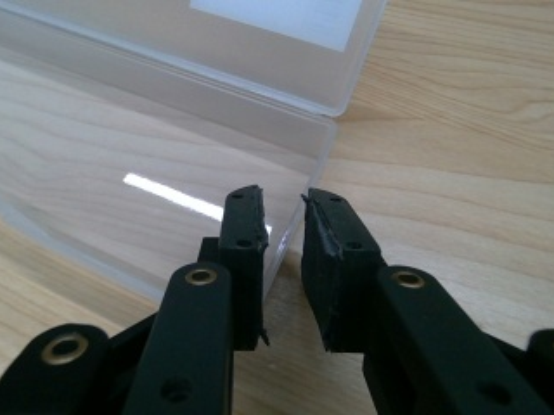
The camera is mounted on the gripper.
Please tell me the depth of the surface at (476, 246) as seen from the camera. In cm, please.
12.4 centimetres
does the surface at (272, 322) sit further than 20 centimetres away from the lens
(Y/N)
N
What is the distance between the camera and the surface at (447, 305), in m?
0.065 metres
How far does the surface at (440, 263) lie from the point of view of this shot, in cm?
12.0 centimetres
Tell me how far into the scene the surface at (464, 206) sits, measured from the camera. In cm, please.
13.0 centimetres
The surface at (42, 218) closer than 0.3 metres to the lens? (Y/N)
Y
